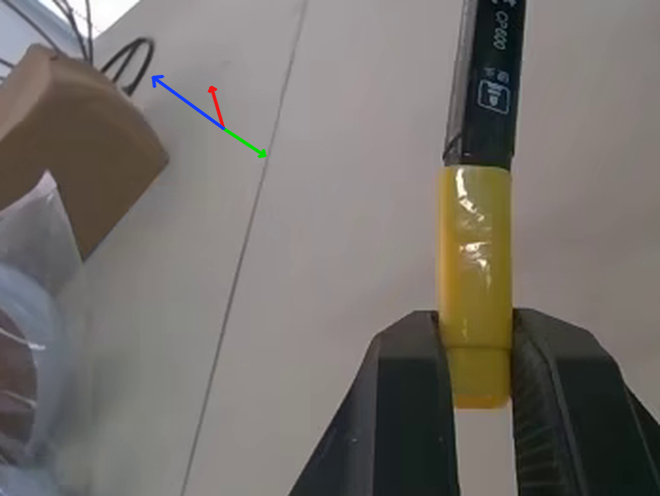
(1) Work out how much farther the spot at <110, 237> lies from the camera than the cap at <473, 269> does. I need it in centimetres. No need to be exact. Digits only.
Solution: 41
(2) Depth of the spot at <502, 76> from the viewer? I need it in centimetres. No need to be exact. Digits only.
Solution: 11
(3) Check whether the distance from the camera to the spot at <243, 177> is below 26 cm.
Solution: no
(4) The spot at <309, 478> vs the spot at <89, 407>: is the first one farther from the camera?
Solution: no
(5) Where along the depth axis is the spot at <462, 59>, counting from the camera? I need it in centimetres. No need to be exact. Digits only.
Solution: 12
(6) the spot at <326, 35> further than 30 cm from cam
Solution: yes
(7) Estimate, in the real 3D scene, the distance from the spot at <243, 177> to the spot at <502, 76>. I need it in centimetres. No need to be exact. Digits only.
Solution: 30
